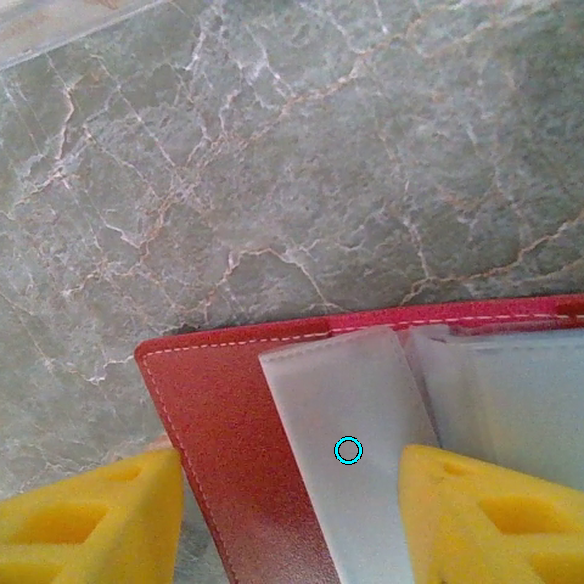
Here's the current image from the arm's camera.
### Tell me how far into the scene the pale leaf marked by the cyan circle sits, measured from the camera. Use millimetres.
98

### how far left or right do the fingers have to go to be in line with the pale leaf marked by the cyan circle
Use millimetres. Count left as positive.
-12

